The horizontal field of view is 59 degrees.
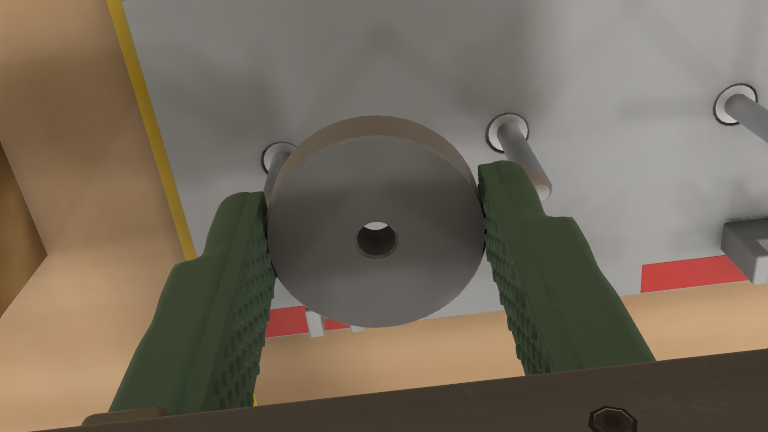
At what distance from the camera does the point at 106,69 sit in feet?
0.772

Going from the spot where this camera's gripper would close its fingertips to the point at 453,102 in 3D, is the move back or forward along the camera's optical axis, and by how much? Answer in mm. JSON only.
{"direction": "forward", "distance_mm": 65}

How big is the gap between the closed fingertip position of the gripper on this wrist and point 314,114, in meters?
0.076

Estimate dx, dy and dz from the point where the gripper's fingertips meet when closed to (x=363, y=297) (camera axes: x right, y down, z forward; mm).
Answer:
(-3, 20, -3)

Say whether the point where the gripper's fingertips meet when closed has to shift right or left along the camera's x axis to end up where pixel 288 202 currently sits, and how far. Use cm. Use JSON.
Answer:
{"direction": "left", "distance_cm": 1.9}

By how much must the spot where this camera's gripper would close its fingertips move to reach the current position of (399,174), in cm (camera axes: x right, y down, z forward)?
(0.5, -0.8, -1.8)

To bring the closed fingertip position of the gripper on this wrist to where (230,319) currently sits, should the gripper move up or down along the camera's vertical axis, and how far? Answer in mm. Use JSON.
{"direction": "down", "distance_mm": 18}

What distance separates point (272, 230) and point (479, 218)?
0.151ft

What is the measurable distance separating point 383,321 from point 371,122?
4.8cm

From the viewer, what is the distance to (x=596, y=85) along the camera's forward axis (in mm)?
228

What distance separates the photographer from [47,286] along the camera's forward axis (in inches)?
10.88

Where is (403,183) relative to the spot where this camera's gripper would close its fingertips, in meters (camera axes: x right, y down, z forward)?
(0.006, -0.006, -0.017)

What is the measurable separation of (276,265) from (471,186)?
0.156 ft

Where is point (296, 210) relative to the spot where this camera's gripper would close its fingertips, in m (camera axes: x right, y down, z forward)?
(-0.017, -0.001, -0.015)

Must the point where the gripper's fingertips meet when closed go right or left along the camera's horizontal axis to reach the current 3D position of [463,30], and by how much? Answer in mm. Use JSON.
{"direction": "right", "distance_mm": 27}

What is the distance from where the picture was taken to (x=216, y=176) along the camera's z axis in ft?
0.782

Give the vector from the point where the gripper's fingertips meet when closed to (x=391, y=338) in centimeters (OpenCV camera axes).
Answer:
(0.5, 5.3, 13.1)

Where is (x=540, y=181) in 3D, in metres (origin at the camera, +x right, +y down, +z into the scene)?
(0.044, -0.010, 0.193)

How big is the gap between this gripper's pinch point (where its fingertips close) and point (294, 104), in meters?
0.078

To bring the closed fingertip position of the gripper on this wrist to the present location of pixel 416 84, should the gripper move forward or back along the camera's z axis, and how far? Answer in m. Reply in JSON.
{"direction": "forward", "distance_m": 0.061}
